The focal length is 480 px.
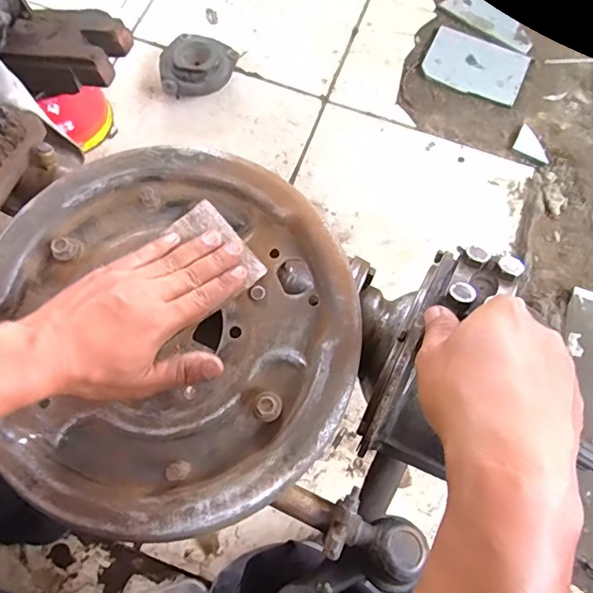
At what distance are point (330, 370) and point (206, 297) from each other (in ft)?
0.359

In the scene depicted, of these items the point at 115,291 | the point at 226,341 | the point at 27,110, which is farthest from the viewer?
the point at 27,110

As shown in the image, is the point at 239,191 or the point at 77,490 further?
the point at 239,191

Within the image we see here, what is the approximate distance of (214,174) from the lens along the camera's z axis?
396 mm

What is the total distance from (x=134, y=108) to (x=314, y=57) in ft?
1.133

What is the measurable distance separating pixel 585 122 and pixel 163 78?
0.757 metres

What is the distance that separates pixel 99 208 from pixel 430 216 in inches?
22.20

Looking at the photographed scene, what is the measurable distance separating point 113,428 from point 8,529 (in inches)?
12.59

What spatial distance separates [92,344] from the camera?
0.320m

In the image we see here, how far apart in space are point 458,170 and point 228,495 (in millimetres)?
699

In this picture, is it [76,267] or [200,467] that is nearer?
[200,467]

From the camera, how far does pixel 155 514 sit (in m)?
0.333

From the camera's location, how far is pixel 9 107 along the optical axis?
1.376 ft

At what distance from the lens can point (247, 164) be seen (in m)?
0.391

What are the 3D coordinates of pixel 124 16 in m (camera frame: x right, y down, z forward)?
(-0.326, -0.530, 0.901)

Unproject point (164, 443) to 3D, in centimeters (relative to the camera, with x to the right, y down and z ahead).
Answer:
(-9.9, 11.1, 35.9)

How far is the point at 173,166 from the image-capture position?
397mm

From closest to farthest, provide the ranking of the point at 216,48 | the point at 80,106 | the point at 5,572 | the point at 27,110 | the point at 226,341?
the point at 226,341 → the point at 27,110 → the point at 5,572 → the point at 80,106 → the point at 216,48

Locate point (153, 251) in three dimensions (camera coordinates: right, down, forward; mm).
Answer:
(-113, -36, 375)

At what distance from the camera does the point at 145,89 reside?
2.831 ft

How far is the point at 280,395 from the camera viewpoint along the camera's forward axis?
0.365m

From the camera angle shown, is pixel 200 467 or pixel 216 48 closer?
pixel 200 467

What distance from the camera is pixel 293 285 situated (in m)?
0.416
